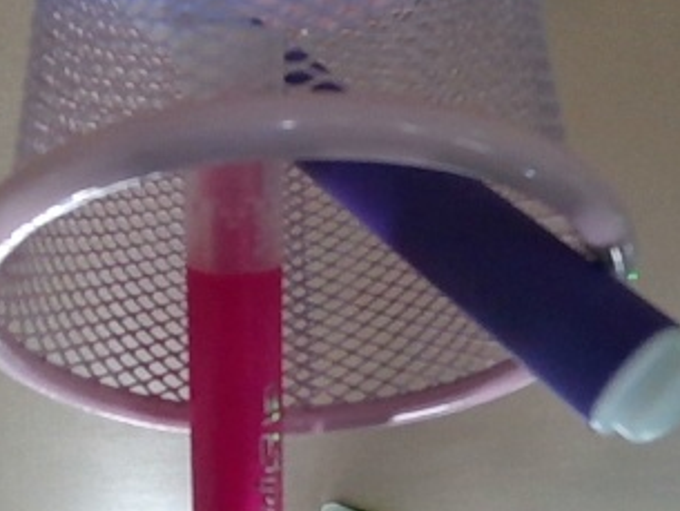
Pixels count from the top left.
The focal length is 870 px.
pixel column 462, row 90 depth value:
10.3 centimeters
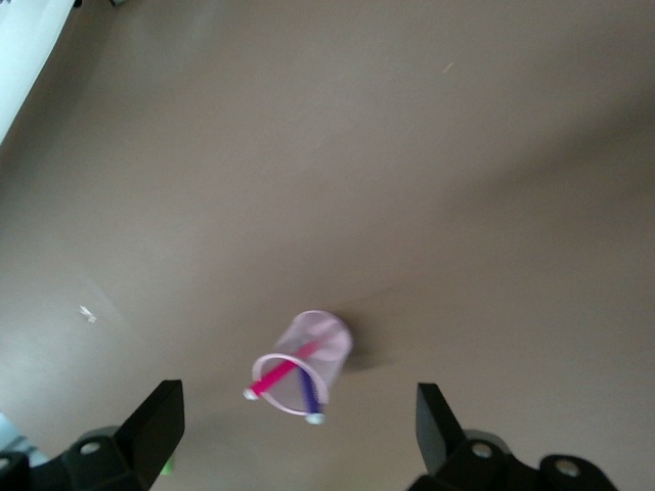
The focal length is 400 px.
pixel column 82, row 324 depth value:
75.9 centimeters
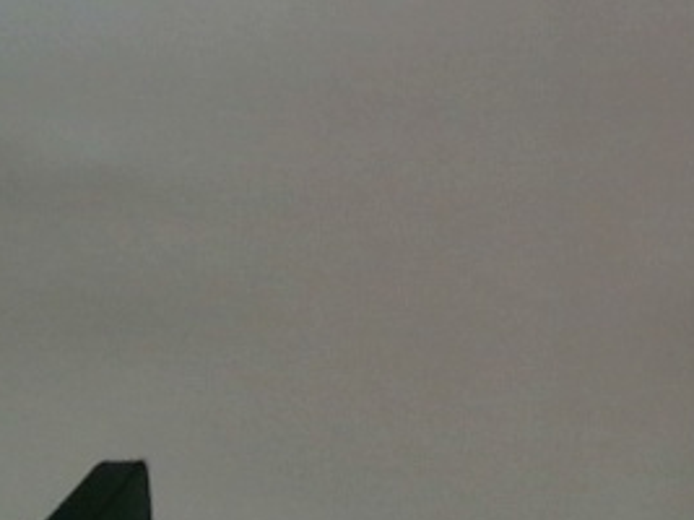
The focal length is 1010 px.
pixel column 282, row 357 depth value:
63.9 centimeters
